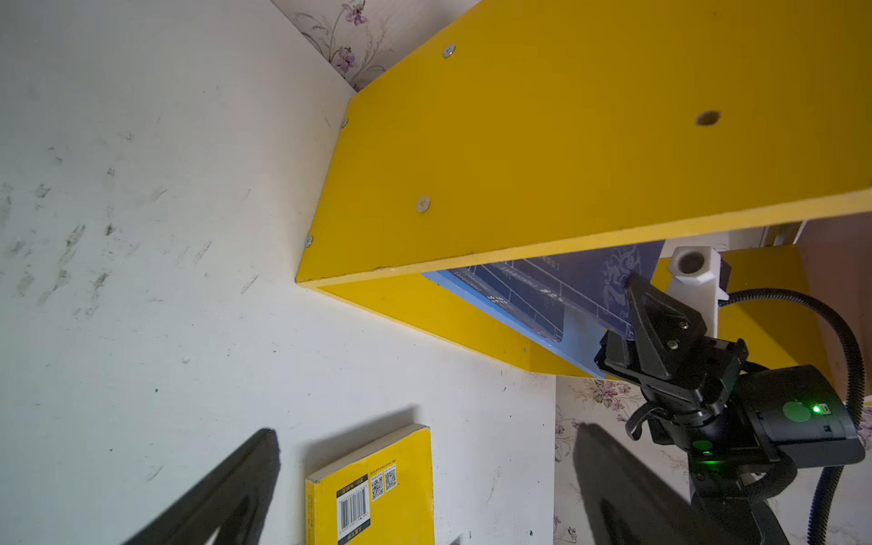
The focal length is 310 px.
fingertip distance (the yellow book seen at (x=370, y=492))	23.6cm
